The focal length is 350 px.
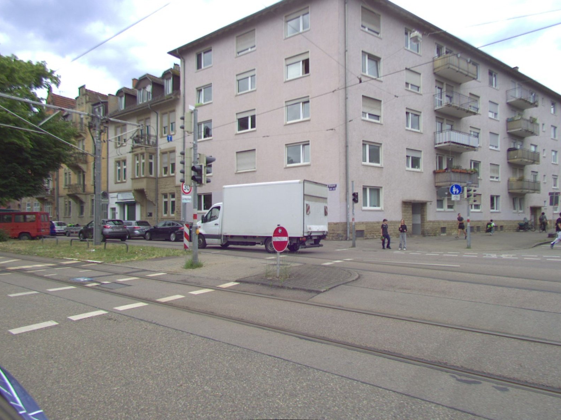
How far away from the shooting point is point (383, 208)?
23583 mm

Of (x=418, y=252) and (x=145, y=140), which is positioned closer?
(x=418, y=252)

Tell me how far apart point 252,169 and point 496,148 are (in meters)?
24.2

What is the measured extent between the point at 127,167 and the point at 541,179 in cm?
4463

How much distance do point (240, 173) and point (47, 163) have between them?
40.4ft

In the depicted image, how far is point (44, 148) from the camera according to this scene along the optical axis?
22.1m

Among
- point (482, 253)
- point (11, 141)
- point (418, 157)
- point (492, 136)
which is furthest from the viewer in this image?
point (492, 136)

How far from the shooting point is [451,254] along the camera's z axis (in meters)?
14.8

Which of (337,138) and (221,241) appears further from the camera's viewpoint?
(337,138)

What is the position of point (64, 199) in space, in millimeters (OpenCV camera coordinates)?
(-26211, -1243, 42793)

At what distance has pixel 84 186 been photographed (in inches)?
1578

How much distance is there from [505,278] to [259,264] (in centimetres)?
681

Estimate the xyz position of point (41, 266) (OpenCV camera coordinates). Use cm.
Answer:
(-828, 189, 1221)

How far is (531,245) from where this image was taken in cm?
2004

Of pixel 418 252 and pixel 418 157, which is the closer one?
pixel 418 252

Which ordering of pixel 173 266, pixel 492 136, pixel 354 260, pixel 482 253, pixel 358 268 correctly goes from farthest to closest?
1. pixel 492 136
2. pixel 482 253
3. pixel 354 260
4. pixel 173 266
5. pixel 358 268

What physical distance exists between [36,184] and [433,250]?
2464 centimetres

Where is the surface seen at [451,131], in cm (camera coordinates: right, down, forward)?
(1287, -576, 2611)

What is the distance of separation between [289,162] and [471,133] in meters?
17.7

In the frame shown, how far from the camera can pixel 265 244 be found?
612 inches

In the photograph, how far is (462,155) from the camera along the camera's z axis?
2952 centimetres

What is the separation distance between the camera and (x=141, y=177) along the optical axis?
3220cm

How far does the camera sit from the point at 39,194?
22.8 metres
